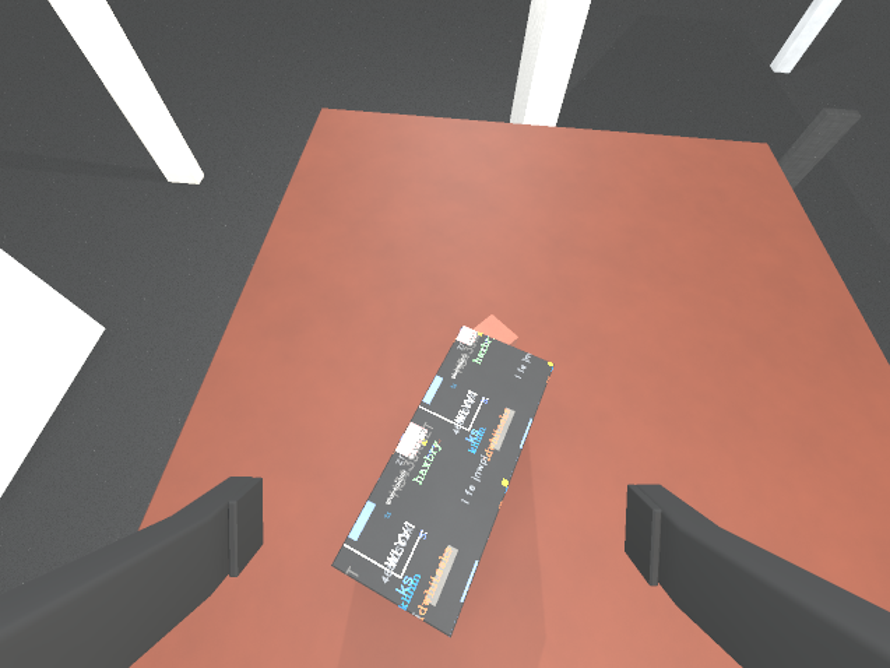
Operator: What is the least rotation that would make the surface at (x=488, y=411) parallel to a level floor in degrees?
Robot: 0 deg
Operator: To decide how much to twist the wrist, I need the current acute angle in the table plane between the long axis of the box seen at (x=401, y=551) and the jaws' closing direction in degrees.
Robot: 65 deg
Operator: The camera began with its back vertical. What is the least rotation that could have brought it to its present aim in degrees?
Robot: 59 deg
